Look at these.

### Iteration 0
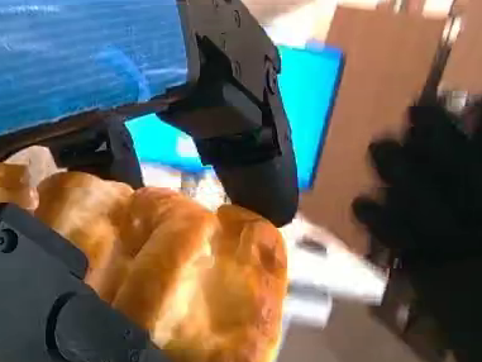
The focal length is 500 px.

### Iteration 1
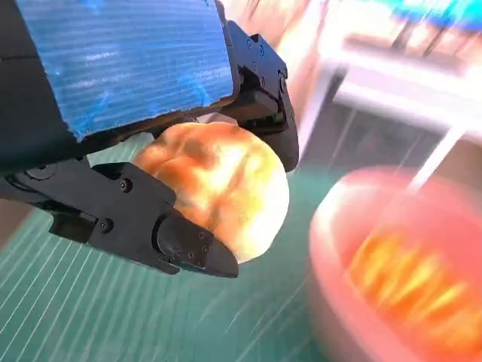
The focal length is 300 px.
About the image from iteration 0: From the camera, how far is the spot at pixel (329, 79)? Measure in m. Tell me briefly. Close to 1.34 m.
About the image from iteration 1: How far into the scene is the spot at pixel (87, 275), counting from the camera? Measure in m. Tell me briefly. Maybe 0.23 m.
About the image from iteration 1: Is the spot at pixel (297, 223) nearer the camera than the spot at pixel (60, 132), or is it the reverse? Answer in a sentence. The spot at pixel (60, 132) is closer.
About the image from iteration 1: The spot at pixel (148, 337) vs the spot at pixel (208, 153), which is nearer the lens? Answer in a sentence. The spot at pixel (208, 153) is closer.
